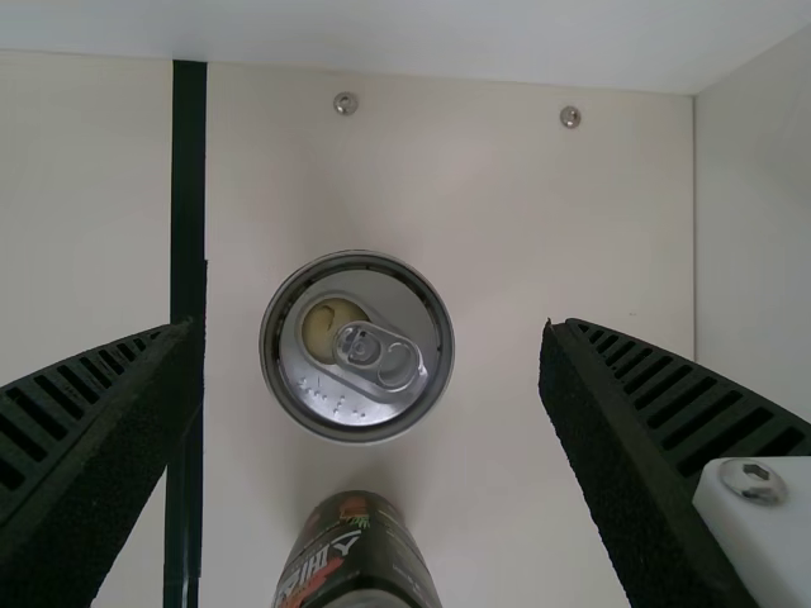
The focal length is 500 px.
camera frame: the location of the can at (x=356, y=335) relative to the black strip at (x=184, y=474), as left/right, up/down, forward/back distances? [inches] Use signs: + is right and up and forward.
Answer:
[4.3, 3.4, -5.4]
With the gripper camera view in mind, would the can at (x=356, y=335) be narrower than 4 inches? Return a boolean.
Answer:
True
